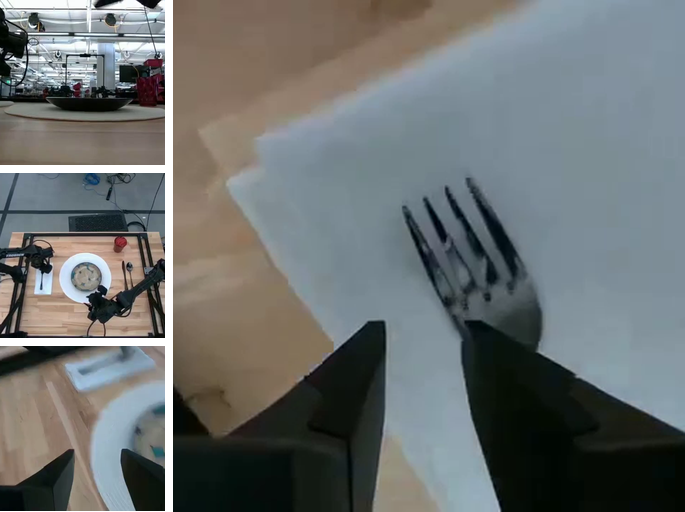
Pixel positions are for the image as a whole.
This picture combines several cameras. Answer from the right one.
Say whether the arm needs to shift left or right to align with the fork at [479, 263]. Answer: right
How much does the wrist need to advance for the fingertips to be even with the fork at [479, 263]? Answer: 2.3 cm
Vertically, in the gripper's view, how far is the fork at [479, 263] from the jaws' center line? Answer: up: 1.1 cm
